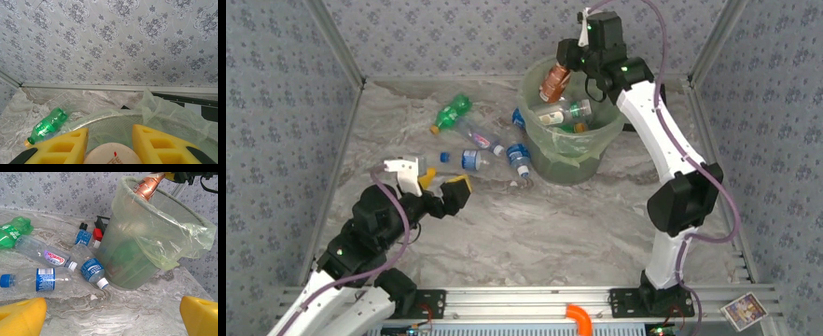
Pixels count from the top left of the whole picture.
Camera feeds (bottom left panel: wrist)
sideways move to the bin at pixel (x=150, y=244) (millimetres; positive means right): 82
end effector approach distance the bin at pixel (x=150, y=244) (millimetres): 203
